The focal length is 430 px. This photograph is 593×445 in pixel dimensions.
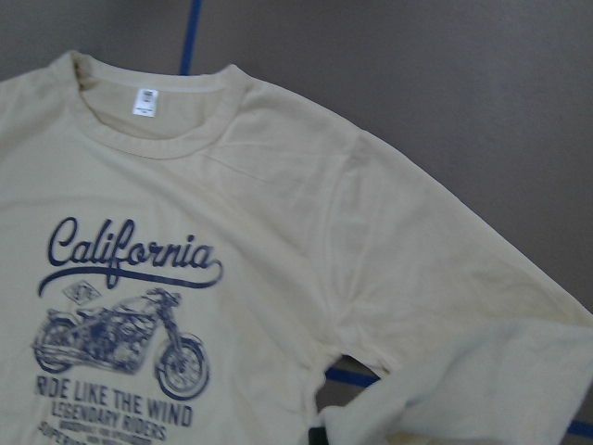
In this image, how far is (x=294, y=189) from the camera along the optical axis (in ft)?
1.207

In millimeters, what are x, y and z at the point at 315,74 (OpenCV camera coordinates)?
(16, -129, 376)

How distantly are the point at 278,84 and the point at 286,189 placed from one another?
9.5cm

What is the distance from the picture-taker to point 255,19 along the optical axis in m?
0.392

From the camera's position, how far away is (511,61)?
1.137 feet

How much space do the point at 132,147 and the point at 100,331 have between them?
0.170 meters

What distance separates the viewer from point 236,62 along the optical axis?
0.391 meters

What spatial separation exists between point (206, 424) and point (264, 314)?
0.104 m

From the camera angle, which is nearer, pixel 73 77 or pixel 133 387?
pixel 133 387

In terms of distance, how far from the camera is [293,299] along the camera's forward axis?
355 mm

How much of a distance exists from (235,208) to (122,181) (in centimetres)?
11.5

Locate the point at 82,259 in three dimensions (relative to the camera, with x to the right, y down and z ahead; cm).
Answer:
(-19.9, 3.5, 39.5)

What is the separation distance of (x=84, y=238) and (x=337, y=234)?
0.770 ft

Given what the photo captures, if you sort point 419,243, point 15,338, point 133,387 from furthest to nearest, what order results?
point 15,338 → point 133,387 → point 419,243

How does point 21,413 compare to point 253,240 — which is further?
point 21,413

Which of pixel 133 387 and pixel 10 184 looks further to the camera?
pixel 10 184

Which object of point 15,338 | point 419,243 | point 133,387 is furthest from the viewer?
point 15,338

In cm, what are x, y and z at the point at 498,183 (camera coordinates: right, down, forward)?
(15.9, -3.0, 33.9)

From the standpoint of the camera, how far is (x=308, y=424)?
13.43 inches

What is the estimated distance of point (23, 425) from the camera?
389mm

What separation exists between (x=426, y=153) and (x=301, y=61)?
0.448 ft

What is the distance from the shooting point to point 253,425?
0.351 m

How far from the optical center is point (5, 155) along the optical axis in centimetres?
42.8
